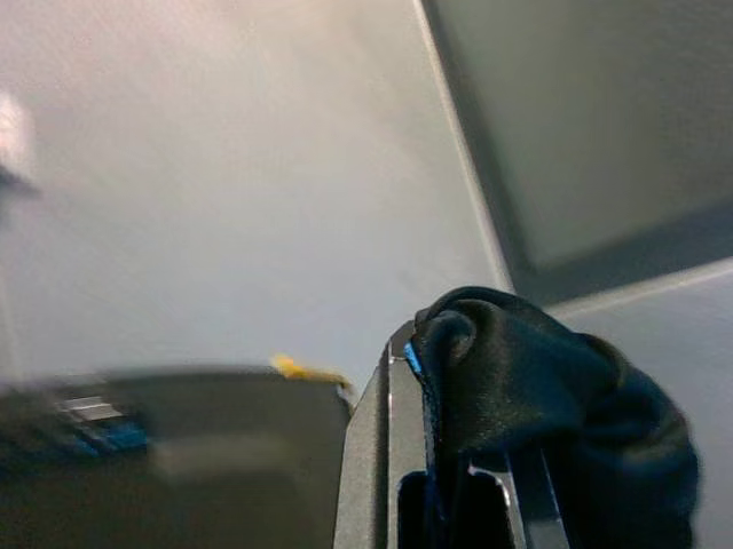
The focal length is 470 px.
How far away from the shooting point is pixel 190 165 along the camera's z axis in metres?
0.51

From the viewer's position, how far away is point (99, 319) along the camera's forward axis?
0.42 meters

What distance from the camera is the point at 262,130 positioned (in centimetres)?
56.9

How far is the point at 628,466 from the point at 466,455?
3.4 cm

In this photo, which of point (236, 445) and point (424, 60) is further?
point (424, 60)

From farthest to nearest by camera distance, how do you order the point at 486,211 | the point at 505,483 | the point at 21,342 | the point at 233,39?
1. the point at 486,211
2. the point at 233,39
3. the point at 21,342
4. the point at 505,483

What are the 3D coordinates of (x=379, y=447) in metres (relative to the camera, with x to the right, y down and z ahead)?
(0.001, 0.028, 0.073)

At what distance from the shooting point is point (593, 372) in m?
0.09

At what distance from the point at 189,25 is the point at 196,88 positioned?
8.6 centimetres

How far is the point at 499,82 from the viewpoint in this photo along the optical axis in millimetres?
788

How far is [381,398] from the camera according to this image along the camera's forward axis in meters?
0.08

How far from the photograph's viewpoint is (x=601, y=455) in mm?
80

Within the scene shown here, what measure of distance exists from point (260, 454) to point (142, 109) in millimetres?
385

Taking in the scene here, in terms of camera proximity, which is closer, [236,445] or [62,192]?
[236,445]

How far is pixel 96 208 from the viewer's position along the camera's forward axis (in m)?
0.45

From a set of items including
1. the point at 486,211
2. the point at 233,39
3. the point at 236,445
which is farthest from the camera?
the point at 486,211

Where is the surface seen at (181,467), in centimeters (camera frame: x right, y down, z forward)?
(-12.2, 12.6, 29.4)

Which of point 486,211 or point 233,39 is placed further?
point 486,211

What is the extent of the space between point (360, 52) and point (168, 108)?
32.9 centimetres

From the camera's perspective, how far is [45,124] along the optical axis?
43.5 centimetres

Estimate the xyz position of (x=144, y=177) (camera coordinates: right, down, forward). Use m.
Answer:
(-0.235, -0.098, 0.477)

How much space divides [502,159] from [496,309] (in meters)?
0.74

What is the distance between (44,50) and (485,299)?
544mm
